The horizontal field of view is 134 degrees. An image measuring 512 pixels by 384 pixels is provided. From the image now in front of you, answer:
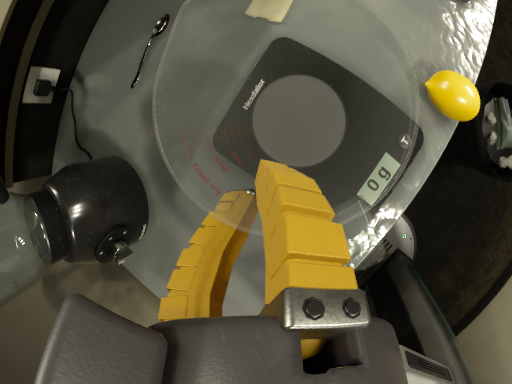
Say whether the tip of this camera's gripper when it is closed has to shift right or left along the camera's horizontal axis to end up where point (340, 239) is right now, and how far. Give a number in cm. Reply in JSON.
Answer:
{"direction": "right", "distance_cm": 1.7}

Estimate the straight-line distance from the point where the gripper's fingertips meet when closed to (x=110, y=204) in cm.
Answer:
23.1

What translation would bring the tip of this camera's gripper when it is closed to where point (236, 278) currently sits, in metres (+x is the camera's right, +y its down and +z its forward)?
(-0.035, 0.133, 0.180)

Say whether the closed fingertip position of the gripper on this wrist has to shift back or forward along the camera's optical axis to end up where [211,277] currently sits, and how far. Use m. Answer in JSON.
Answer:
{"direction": "back", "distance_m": 0.050}

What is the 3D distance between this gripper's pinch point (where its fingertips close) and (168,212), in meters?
0.238

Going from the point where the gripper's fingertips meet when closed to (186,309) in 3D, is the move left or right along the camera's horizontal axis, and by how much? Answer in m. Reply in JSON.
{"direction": "left", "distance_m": 0.034}

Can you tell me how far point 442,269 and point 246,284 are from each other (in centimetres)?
146.0

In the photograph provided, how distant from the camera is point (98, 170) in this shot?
0.841 feet

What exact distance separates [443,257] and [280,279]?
5.151ft

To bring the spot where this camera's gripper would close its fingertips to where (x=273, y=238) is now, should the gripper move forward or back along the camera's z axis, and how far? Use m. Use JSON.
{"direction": "back", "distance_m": 0.081}

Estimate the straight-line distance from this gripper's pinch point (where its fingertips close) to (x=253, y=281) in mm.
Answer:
220

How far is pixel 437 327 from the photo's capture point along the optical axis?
38.4cm

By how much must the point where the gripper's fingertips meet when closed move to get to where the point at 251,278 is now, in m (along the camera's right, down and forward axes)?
(-0.012, 0.130, 0.173)

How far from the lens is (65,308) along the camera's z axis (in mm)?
23

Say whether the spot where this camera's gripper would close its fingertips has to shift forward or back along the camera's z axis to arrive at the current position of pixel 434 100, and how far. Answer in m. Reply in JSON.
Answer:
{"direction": "forward", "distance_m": 0.032}

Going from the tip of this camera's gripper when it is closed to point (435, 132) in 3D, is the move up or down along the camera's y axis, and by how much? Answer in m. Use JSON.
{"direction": "up", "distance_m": 0.078}

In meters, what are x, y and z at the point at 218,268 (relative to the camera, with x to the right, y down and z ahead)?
(-0.017, 0.035, 0.095)

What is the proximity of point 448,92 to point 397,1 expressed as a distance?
158mm

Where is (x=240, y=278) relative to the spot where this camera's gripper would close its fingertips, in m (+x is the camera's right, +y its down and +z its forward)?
(-0.029, 0.132, 0.179)

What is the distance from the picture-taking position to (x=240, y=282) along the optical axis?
0.322 m
